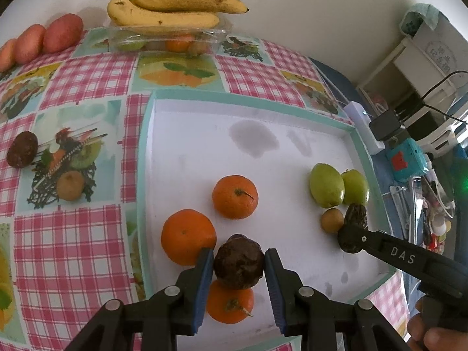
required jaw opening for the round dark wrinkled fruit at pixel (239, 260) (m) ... 0.030
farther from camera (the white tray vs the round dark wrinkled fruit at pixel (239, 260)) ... white tray
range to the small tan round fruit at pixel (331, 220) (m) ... 0.194
